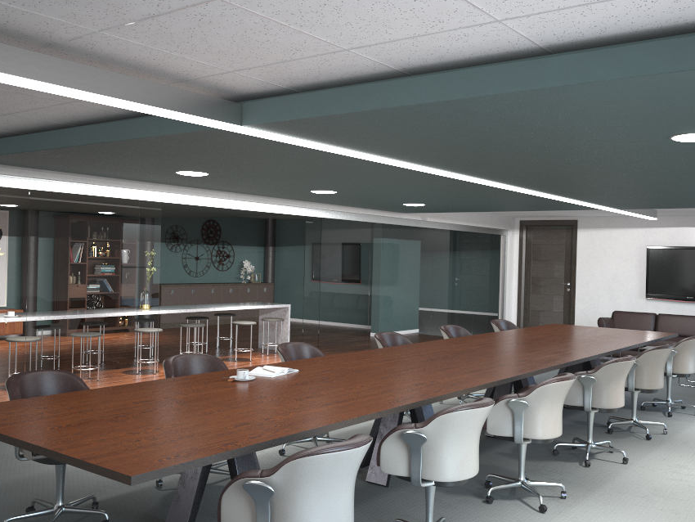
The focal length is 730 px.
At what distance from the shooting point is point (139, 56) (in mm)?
2968

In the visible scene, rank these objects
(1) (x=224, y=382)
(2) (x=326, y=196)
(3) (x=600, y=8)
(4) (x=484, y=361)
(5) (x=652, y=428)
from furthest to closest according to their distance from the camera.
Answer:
(2) (x=326, y=196) → (5) (x=652, y=428) → (4) (x=484, y=361) → (1) (x=224, y=382) → (3) (x=600, y=8)

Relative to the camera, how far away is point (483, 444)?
18.2 feet

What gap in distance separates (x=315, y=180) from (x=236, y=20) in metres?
3.50

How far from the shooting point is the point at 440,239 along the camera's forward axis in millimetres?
10797

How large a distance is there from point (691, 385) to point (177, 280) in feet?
31.1

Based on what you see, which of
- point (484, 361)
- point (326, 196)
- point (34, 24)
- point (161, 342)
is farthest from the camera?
point (161, 342)

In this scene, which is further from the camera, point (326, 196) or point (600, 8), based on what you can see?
point (326, 196)

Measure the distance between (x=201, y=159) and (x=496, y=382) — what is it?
241 cm

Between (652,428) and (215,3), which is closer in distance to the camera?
(215,3)

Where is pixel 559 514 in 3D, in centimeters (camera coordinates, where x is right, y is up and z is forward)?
(119, -142, 402)

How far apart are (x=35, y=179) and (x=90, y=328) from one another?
1.33 m

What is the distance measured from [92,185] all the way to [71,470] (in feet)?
8.40

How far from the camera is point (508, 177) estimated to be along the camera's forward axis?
5.31 m

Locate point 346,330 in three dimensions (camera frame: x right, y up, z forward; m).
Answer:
(-0.01, -0.87, 9.07)

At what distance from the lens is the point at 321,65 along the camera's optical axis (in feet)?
9.85

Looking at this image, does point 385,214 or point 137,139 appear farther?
point 385,214

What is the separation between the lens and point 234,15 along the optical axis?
2.41m

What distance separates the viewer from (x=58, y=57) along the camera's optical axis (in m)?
2.82

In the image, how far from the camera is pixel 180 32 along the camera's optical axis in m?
2.62

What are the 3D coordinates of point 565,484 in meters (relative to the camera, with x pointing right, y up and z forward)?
(1.39, -1.42, 4.56)

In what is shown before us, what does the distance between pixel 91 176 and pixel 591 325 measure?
845 centimetres

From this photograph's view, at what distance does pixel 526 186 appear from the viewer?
19.3 ft
